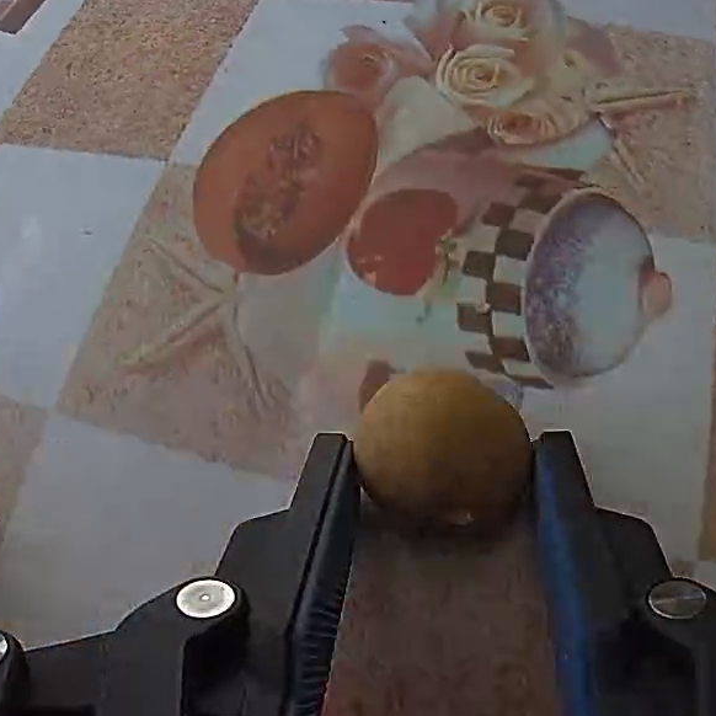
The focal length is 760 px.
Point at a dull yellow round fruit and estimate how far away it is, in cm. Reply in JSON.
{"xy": [438, 449], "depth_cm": 11.2}
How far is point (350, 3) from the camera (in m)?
0.20
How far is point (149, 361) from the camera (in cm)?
14.5
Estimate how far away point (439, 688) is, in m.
0.11
